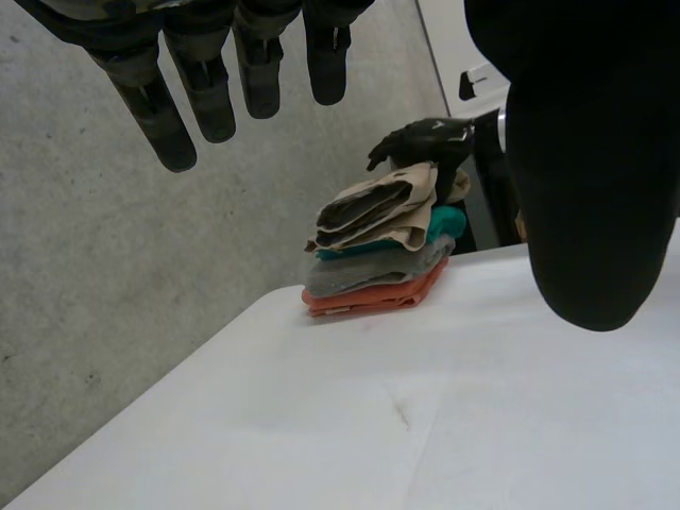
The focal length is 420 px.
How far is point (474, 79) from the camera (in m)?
2.367
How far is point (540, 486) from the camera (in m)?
0.294
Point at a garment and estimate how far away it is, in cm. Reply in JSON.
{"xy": [390, 266], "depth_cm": 60.0}
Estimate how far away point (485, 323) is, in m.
0.517
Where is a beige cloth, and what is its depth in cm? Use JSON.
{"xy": [388, 207], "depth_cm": 57.2}
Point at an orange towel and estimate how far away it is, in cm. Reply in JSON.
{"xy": [378, 298], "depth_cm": 64.2}
